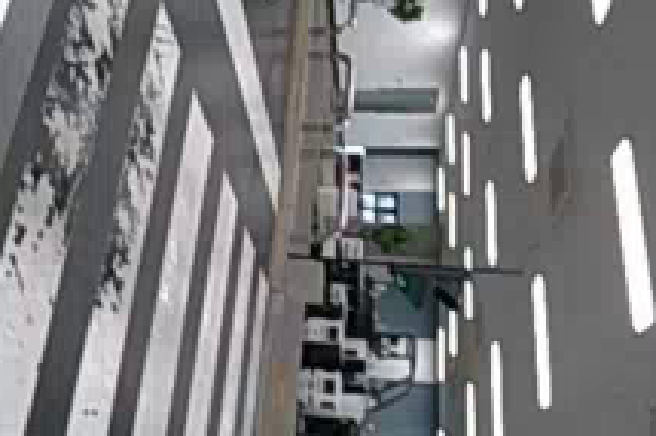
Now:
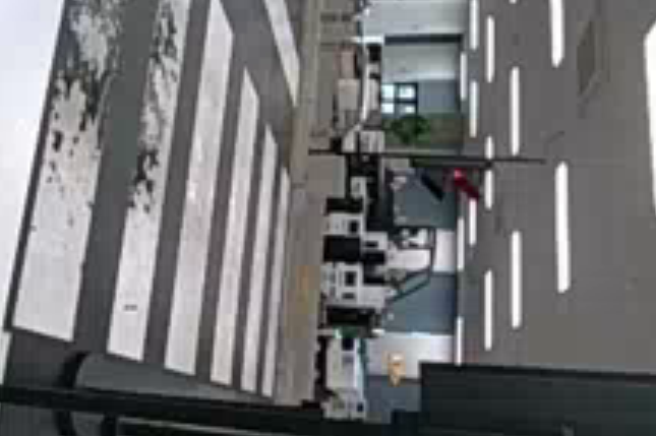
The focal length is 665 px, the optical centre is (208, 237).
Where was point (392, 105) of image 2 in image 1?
[372, 214]
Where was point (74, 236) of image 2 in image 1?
[32, 334]
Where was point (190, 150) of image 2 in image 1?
[164, 250]
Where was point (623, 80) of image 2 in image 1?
[595, 197]
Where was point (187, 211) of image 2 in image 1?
[158, 313]
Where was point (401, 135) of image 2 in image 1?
[381, 243]
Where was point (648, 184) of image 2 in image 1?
[623, 300]
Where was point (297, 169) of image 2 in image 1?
[276, 273]
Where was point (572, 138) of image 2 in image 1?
[547, 252]
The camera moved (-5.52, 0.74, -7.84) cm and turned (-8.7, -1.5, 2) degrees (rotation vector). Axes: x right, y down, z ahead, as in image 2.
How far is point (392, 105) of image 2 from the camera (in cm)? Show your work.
In image 1: (372, 214)
Lens distortion: small
Without the rotation = (372, 214) rotated by (8.7, 1.5, -2) degrees = (391, 105)
Parallax in x = 391 − 392 = -1 px, too small to triangulate
Depth ≈ 912.7 cm
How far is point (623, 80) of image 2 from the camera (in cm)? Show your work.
In image 1: (595, 197)
Lens distortion: small
Without the rotation = (595, 197) rotated by (8.7, 1.5, -2) degrees = (624, 78)
Parallax in y = 78 − 80 = -2 px, too small to triangulate
Depth ≈ 492.0 cm
